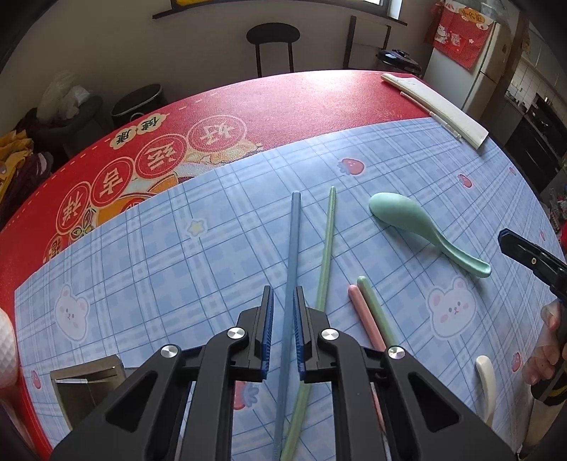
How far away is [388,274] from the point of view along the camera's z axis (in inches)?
6.11

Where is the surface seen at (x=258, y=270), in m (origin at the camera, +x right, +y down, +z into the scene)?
(-0.017, 0.025, 0.155)

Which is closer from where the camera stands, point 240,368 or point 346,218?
point 240,368

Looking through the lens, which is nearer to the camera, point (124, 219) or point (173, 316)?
point (173, 316)

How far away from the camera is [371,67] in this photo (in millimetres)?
1092

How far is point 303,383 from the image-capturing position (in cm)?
11.7

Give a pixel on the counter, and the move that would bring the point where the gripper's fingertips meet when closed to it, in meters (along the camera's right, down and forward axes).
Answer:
(213, 248), offset (-0.053, -0.025, 0.032)

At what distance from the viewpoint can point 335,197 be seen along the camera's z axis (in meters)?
0.186

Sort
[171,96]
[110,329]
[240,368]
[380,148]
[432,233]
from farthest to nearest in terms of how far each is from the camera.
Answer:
[171,96]
[380,148]
[432,233]
[110,329]
[240,368]

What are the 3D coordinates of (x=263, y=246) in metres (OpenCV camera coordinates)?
(-0.014, 0.008, 0.164)

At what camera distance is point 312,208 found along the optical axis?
0.182 metres

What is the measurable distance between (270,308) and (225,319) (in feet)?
0.179

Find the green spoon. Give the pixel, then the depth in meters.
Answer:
(422, 231), 0.161 meters

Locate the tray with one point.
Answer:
[89,383]

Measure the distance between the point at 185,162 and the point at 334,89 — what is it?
27.4 centimetres

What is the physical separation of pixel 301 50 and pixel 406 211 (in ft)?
3.904

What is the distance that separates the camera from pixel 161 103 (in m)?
0.652

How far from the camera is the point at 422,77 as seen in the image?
1.124 meters

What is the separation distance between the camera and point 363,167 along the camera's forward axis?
8.23 inches

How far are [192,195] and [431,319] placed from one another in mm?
233
